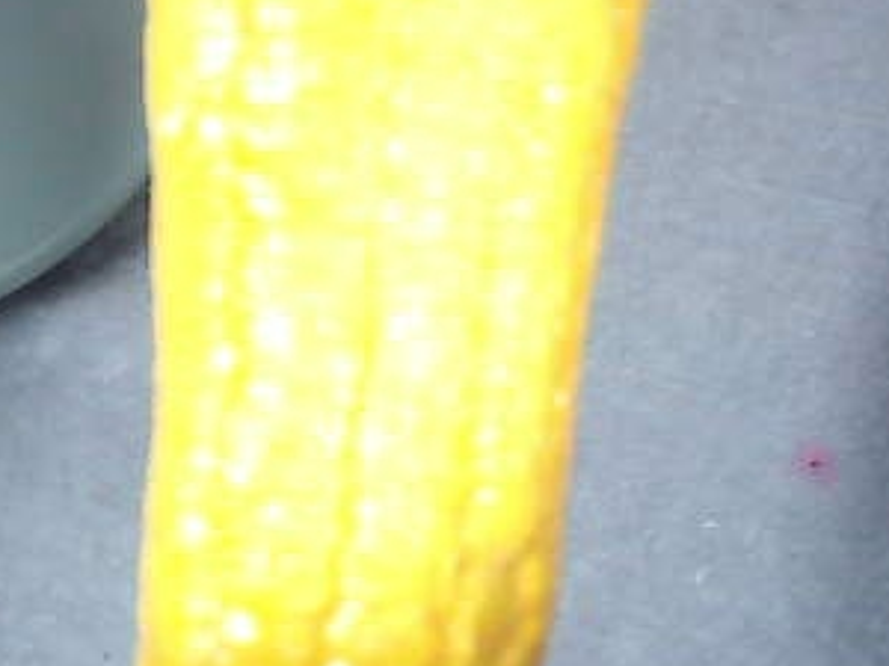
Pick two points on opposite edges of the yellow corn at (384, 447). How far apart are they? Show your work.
Real span ≈ 3.1 cm
Endpoints: (153, 447), (571, 448)
Apparent span = √((571 - 153)² + (448 - 447)²) = 418 px
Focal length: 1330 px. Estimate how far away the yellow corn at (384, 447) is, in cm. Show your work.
Depth = focal length × real span / apparent span = 1330 × 3.1 / 418 = 9.9 cm
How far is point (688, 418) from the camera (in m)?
0.377
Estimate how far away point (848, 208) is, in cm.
39.0
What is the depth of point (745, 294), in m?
0.386
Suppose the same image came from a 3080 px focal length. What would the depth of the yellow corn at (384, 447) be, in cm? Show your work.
Depth = focal length × real span / apparent span = 3080 × 3.1 / 418 = 22.8 cm
